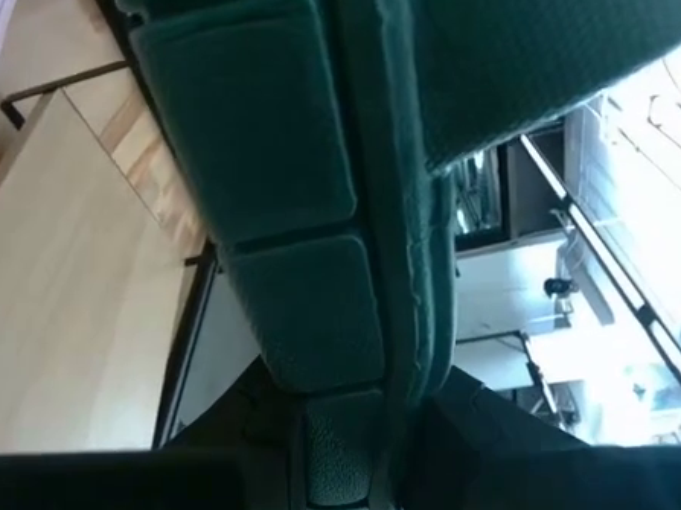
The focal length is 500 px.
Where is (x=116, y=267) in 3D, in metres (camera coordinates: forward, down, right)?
(0.355, 0.009, -0.166)

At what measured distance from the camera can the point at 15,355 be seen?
247mm

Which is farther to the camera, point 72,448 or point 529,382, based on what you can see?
point 529,382

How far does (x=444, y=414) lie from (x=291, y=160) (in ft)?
0.129

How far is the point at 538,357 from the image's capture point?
4006 mm

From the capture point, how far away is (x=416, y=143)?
65mm

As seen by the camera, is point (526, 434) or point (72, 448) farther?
point (72, 448)

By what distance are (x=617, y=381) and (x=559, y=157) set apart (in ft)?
5.935

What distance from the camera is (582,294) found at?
3.984 metres

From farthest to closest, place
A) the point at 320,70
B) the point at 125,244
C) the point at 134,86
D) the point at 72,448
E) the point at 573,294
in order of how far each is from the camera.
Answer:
1. the point at 573,294
2. the point at 134,86
3. the point at 125,244
4. the point at 72,448
5. the point at 320,70

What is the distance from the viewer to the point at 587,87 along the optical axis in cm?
6.5

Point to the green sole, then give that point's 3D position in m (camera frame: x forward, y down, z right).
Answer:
(278,186), at (0.063, -0.009, -0.008)

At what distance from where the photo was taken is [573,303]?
4.004 m

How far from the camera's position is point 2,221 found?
0.256m

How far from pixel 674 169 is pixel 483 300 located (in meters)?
1.558

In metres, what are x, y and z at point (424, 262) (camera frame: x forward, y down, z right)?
(0.072, 0.001, 0.012)

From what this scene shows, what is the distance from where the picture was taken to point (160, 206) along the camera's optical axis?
0.541 m

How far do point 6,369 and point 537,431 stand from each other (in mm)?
265
